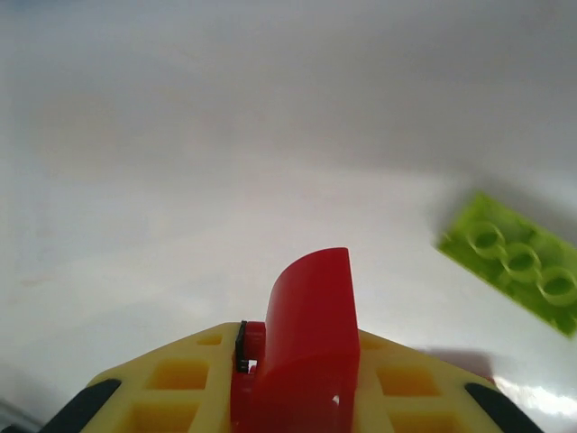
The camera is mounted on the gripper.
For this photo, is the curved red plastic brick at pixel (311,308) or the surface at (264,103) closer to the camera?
The curved red plastic brick at pixel (311,308).

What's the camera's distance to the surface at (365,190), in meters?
Roughly 0.193 meters.

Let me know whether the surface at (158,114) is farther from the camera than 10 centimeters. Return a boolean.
True

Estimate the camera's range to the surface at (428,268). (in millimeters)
Roughly 183 millimeters.

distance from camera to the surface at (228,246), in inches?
Roughly 9.2 inches.

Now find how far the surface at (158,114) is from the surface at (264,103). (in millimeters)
Roughly 84 millimeters.

